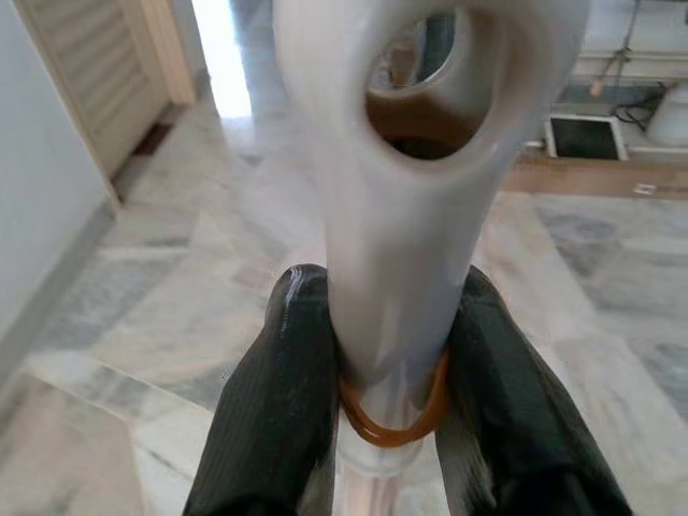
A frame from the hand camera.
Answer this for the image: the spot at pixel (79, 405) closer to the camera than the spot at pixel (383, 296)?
no
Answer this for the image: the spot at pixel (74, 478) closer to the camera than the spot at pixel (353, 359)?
no
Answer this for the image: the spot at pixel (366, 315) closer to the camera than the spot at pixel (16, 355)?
yes
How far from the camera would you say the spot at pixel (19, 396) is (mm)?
899 millimetres
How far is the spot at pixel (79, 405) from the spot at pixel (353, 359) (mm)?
1021 millimetres
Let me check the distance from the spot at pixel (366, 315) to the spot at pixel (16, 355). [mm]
1139 millimetres
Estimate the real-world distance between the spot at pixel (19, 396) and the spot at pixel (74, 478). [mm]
231 millimetres
